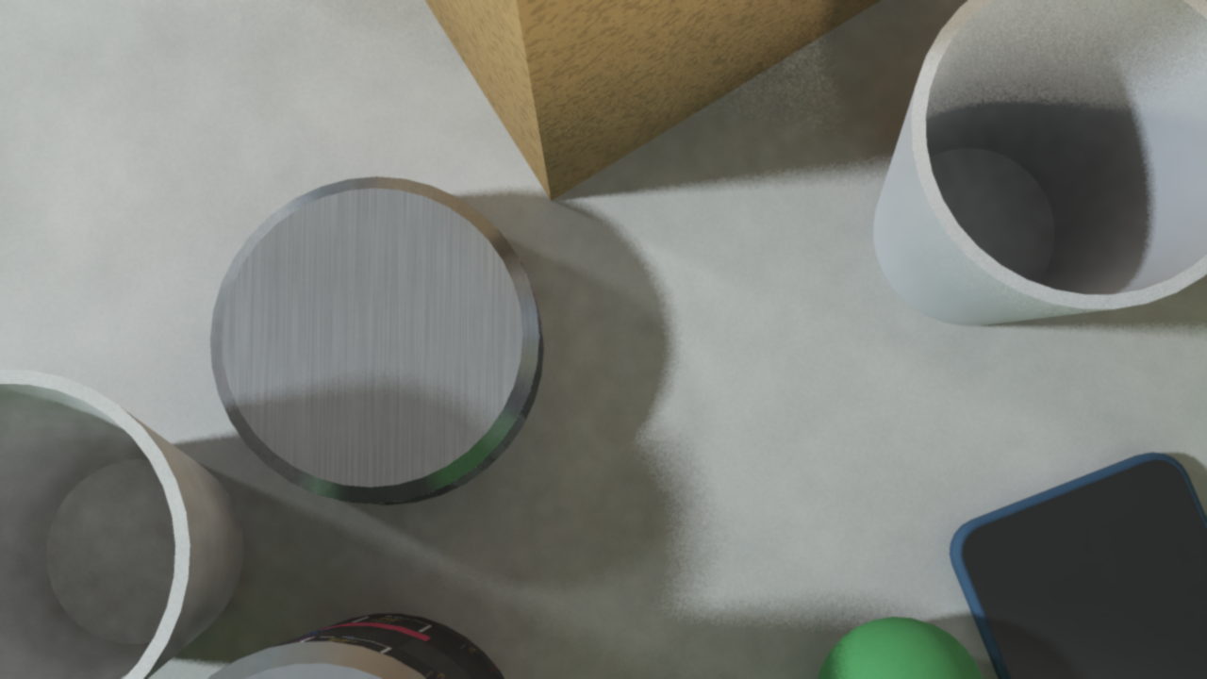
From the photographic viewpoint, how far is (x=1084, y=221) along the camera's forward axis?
40.1cm

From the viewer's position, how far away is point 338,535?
0.42 metres

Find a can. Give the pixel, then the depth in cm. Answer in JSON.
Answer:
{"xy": [377, 341], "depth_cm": 38.7}

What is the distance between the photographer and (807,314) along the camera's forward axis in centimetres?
42.3

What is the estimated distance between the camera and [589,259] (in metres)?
0.42

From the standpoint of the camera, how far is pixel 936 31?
43.3 centimetres

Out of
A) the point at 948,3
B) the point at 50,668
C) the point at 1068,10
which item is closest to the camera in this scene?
the point at 1068,10

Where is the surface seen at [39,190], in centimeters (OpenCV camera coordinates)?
(-15.9, -4.2, 42.8)

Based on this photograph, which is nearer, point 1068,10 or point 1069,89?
point 1068,10

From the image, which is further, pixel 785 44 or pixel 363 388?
pixel 785 44

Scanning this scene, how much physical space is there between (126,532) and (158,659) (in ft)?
0.33

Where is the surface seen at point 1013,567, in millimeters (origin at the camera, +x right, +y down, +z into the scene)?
(110, 61, 406)

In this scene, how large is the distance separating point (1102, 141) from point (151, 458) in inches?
9.51

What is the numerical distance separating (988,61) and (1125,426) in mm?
119

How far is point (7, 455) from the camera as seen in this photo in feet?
1.21

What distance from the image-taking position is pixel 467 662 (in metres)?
0.37

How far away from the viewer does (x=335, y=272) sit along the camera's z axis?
389mm

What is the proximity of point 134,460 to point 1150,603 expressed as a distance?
27.7cm
